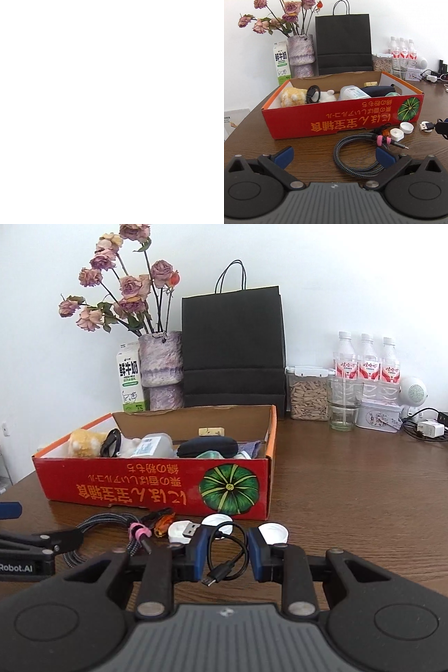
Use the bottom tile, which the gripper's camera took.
Is the table located at (365, 499) in front of the surface at (294, 347), as seen from the camera?
Yes.
Is the surface at (393, 295) in front of the surface at (354, 653), as seen from the camera?
No.
Is the surface at (258, 590) in front of the surface at (444, 479), as seen from the camera?
Yes.
Is the surface at (87, 384) in front of the surface at (31, 426), as seen from the camera?
Yes.
I'm wondering how far the surface at (354, 653) is from the table located at (365, 499). In centimeters, please.
About 28.5 cm.
